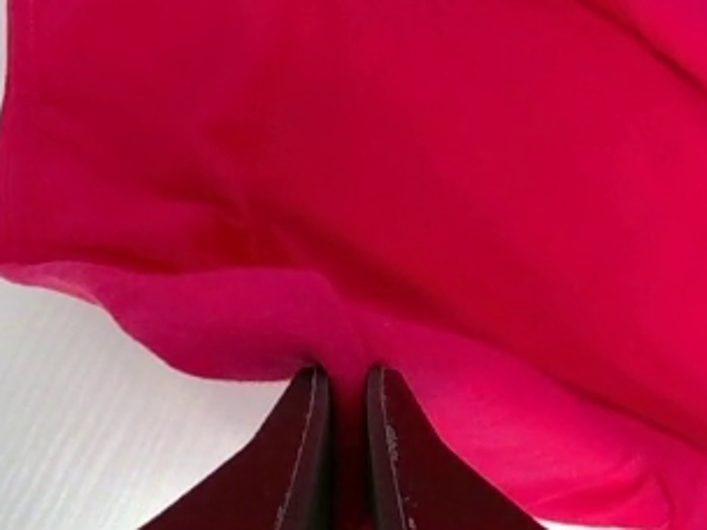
**Tell which is farther away: the surface at x=194, y=349 or the surface at x=570, y=173.**
The surface at x=570, y=173 is farther.

**dist the surface at x=326, y=231 to the surface at x=194, y=349? Report lengths in cm.**
About 14.9 centimetres.

**Tell me the distance from the viewpoint to the surface at x=252, y=140. Report lengths in cm.**
It's about 30.1 centimetres away.

**i need the depth for the surface at x=326, y=231
Report lengths in cm.**
Roughly 30.1 centimetres.

